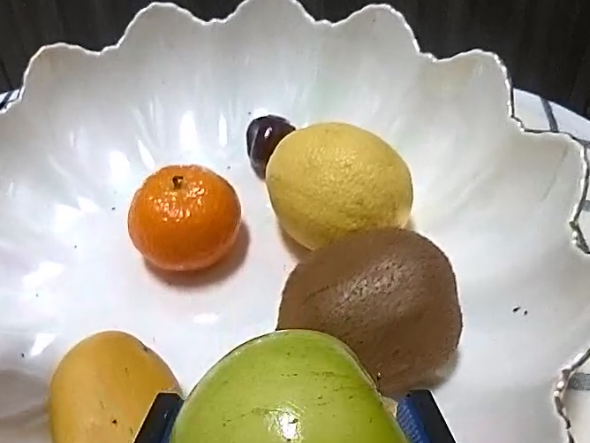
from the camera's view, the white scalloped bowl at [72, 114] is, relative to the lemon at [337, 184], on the left.
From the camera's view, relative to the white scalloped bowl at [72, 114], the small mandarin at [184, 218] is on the right.
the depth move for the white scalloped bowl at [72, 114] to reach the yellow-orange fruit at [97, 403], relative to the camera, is closer
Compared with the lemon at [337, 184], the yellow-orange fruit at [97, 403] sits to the left in the photo.
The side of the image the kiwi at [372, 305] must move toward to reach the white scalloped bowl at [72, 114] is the left.
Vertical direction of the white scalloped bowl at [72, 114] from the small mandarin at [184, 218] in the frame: up
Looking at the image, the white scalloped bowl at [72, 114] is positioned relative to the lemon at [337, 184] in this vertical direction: up.
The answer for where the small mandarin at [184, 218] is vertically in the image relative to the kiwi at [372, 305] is up.
